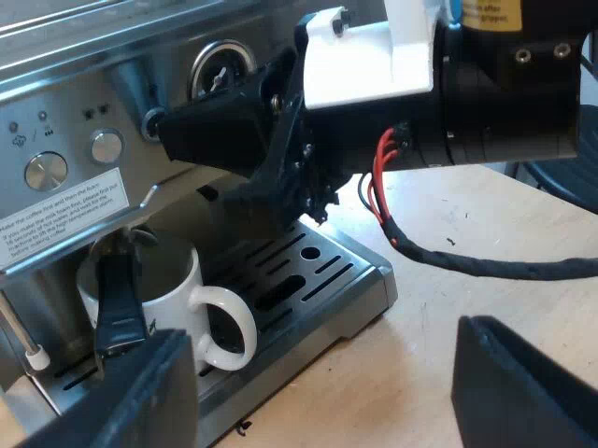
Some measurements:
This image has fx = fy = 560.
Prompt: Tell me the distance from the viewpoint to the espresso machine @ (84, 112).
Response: The depth is 25.7 cm.

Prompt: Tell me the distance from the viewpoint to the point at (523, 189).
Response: The depth is 71.6 cm.

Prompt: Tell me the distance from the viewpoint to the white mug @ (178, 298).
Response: The depth is 37.3 cm.

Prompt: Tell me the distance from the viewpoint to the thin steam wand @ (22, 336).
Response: The depth is 38.8 cm.

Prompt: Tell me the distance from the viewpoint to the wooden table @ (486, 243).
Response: The depth is 63.6 cm.

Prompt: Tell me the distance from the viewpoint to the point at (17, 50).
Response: The depth is 23.6 cm.

